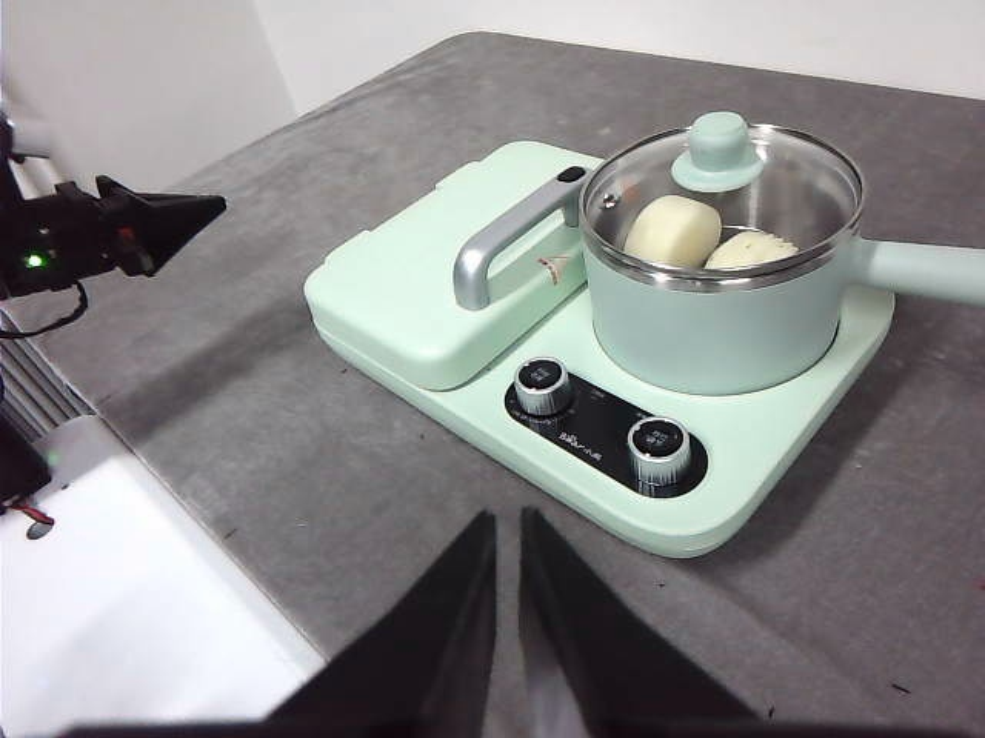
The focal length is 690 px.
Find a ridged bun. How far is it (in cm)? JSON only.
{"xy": [751, 248], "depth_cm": 39.5}
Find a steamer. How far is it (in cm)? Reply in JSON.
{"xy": [724, 315], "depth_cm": 36.8}
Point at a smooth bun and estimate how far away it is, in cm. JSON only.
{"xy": [674, 229], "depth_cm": 42.9}
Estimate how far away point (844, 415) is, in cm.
45.1
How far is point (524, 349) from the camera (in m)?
0.47
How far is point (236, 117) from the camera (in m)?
1.54
